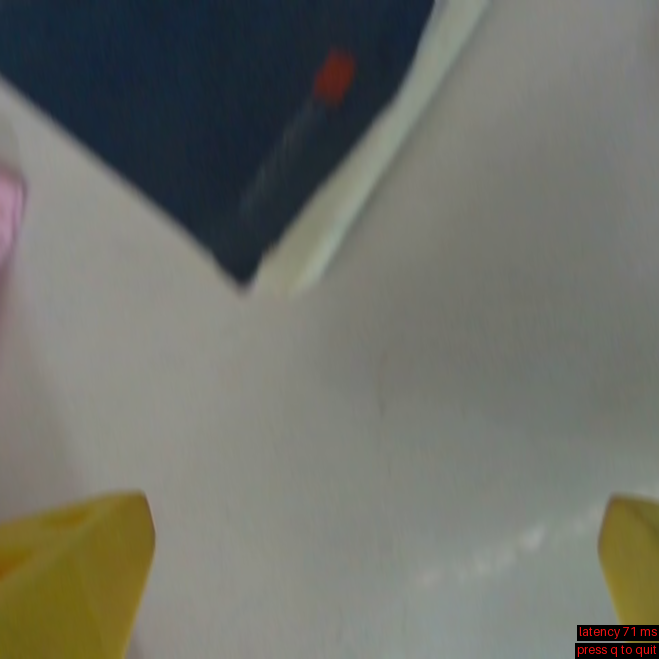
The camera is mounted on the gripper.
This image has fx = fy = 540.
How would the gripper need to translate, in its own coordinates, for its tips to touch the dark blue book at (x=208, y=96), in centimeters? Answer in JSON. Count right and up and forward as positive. {"right_cm": -3.2, "up_cm": 6.6, "forward_cm": 3.9}
